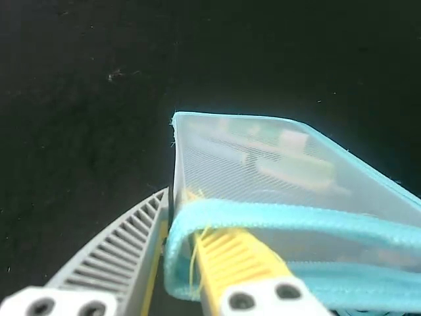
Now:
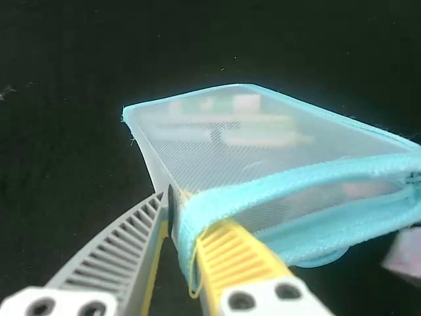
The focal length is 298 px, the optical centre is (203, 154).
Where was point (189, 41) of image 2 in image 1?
[296, 67]
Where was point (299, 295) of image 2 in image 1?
on the gripper
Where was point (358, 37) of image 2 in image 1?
out of view
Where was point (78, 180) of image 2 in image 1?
[163, 173]
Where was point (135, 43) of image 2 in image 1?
[242, 59]
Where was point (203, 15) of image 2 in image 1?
[315, 46]
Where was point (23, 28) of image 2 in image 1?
[144, 22]
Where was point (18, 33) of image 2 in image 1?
[139, 25]
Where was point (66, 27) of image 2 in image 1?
[182, 30]
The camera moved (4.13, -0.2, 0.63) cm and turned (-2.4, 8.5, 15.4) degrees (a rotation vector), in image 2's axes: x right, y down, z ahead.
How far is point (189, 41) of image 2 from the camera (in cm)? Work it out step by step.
Same point in image 1: (296, 67)
Lens distortion: small
With the camera's turn undone = (296, 67) rotated by (2.4, -8.5, -15.4) degrees = (223, 41)
Shift in x = 223 - 189 = 34 px
Pixels from centre = 223 - 203 = 20 px
Depth = (focal length × move right - pixels from centre × move ahead) / shift = (298 × 4.13 - 20 × 0.63) / 34 = (1230.74 - 12.6) / 34 = 1218.14 / 34 = 35.8 cm
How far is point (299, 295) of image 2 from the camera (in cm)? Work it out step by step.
Same point in image 1: it moves with the camera, so can't triangulate
Depth ≈ 7.5 cm
